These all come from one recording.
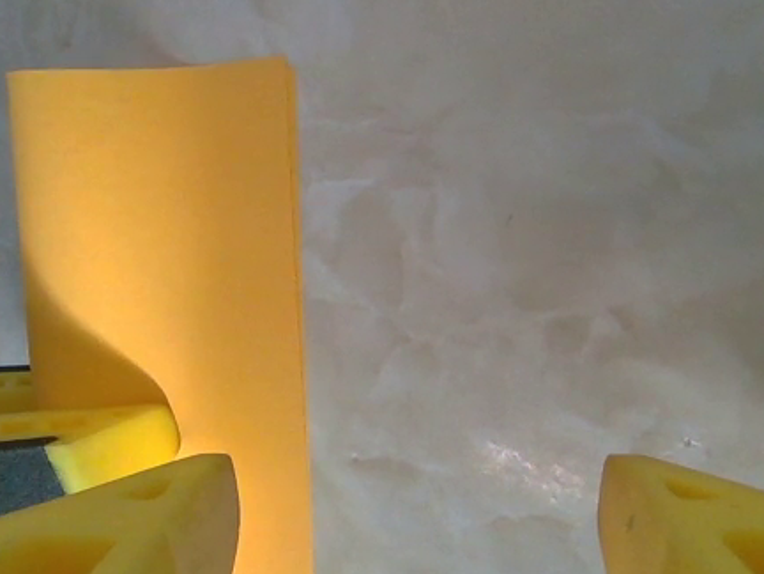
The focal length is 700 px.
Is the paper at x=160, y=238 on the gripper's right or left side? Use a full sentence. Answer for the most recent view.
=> The paper at x=160, y=238 is positioned to the gripper's left.
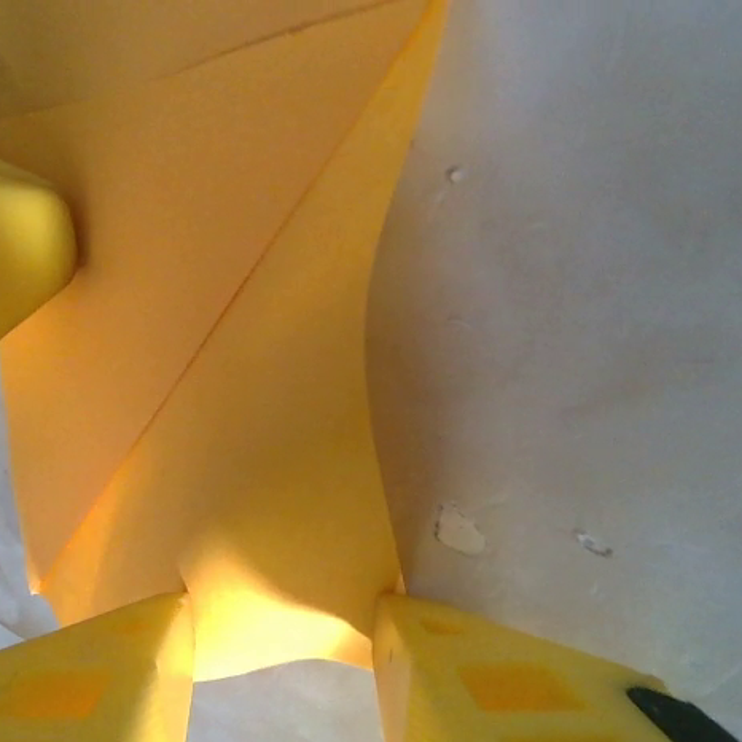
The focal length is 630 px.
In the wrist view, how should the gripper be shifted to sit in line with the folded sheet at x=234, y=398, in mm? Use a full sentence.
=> The lateral and vertical move bringing the gripper in line with the folded sheet at x=234, y=398 is 8 millimeters left and 29 millimeters up.
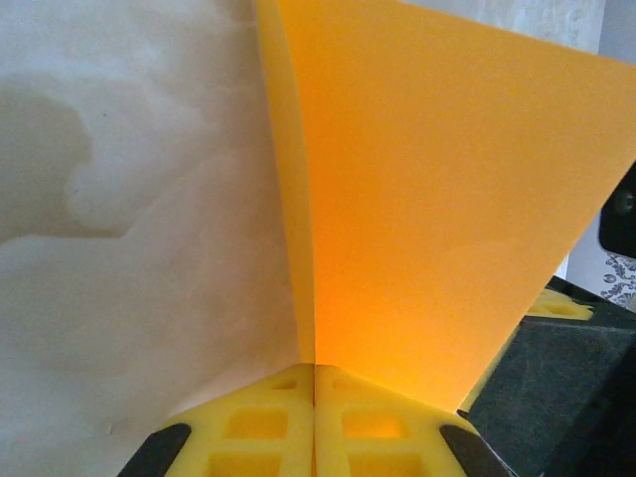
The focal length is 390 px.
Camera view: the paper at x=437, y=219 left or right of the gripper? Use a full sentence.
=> Compared with the jaws, the paper at x=437, y=219 is off to the right.
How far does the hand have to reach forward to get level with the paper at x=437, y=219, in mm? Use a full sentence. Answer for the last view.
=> Only counting the approach direction, the paper at x=437, y=219 is forward of the fingertip plane by 23 millimeters.
